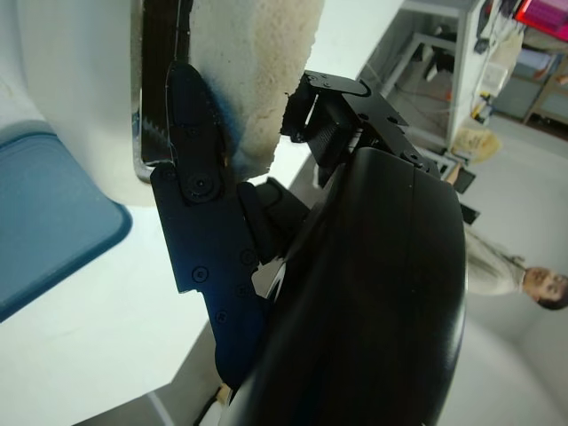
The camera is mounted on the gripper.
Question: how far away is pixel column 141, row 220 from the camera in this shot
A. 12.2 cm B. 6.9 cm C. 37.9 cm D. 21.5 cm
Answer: C. 37.9 cm

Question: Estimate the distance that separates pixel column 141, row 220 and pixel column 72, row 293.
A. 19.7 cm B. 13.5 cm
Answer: B. 13.5 cm

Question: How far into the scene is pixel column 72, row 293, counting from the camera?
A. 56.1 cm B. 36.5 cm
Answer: B. 36.5 cm

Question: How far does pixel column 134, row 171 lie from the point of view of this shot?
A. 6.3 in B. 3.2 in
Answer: A. 6.3 in

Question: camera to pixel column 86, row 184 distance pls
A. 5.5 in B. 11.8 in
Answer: B. 11.8 in

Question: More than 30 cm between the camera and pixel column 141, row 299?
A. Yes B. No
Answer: A. Yes

